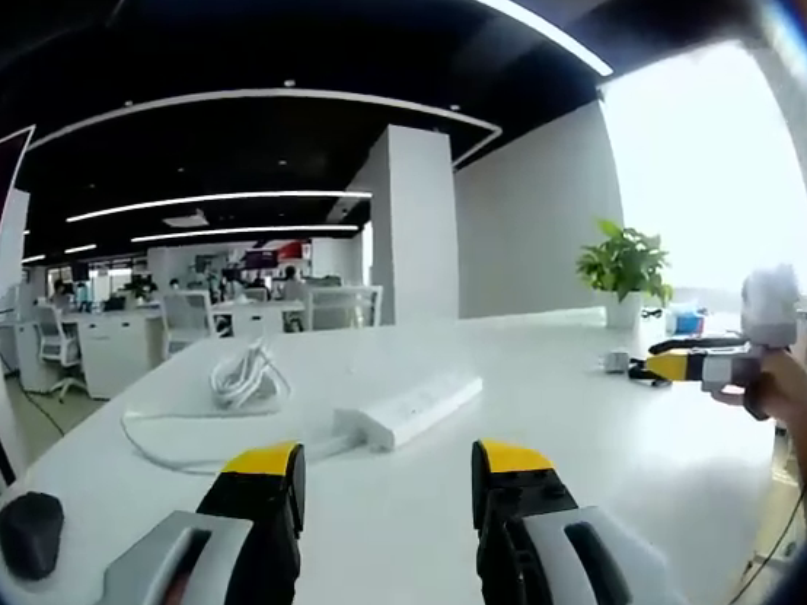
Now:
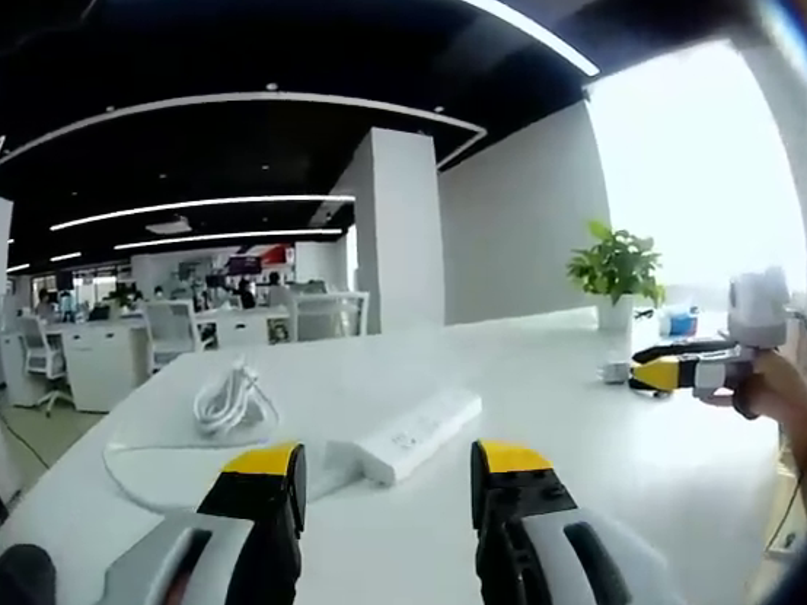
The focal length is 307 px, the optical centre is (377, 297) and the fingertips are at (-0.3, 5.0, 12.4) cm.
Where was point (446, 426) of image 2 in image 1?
[447, 402]
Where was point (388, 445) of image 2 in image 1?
[390, 413]
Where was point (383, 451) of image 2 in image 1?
[385, 418]
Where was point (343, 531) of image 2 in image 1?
[344, 497]
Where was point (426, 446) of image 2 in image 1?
[426, 416]
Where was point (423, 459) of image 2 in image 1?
[423, 428]
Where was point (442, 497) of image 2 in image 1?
[439, 462]
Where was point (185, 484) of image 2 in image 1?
[202, 448]
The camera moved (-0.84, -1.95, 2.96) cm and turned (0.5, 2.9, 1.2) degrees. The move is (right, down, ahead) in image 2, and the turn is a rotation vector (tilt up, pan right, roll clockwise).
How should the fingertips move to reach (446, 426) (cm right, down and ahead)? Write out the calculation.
Match in image 1: (447, 402)
Lens distortion: too large to triangulate
Depth ≈ 32.8 cm
Right of the camera ≈ 8.0 cm
Down from the camera ≈ 15.0 cm
From the fingertips = (right, down, depth) - fingertips = (8.0, 15.0, 32.8) - (-0.3, 5.0, 12.4) = (8.3, 10.0, 20.4) cm
Would closing now pinch that exact spot? no
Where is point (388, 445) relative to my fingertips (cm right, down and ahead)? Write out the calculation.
Match in image 1: (390, 413)
Lens distortion: too large to triangulate
Depth ≈ 27.4 cm
Right of the camera ≈ 1.0 cm
Down from the camera ≈ 14.4 cm
From the fingertips = (right, down, depth) - fingertips = (1.0, 14.4, 27.4) - (-0.3, 5.0, 12.4) = (1.3, 9.4, 15.0) cm
Would closing now pinch that exact spot? no
